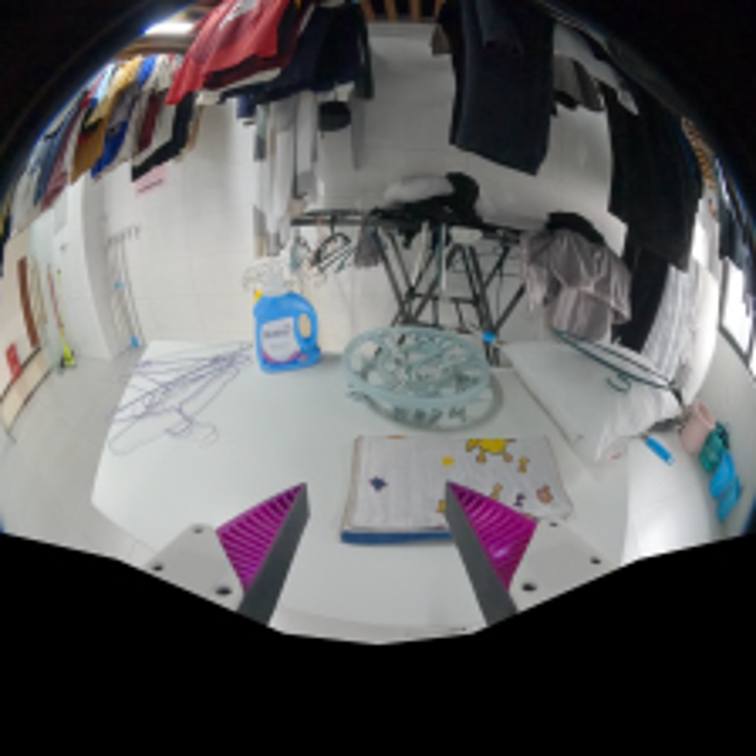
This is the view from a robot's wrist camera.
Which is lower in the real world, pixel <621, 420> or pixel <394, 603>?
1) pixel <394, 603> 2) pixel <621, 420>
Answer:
1
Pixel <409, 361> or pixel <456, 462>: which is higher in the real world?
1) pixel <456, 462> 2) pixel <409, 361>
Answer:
2
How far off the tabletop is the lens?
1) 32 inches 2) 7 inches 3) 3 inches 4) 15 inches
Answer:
4
